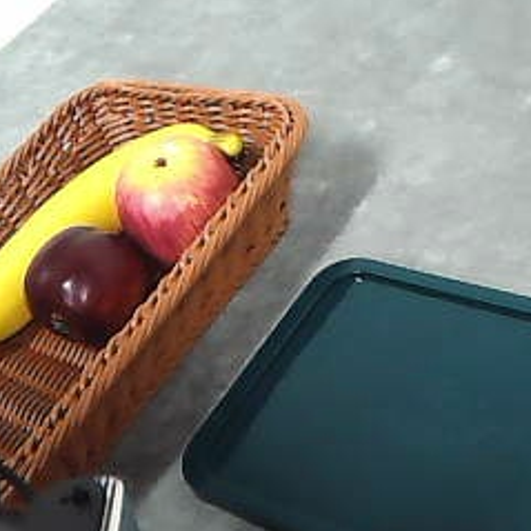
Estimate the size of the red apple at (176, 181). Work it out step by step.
True size ≈ 6.6 cm
Edge pixels: (132, 235), (209, 143)
Size in the image = √((209 − 132)² + (235 − 143)²) = 120 px
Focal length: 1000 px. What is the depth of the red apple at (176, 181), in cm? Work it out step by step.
Depth = focal length × true size / size in the image = 1000 × 6.6 / 120 = 55.0 cm
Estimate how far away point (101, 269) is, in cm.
52.8
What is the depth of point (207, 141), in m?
0.57
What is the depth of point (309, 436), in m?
0.49
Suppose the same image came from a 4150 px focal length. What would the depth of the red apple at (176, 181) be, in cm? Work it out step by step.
Depth = focal length × true size / size in the image = 4150 × 6.6 / 120 = 228.2 cm
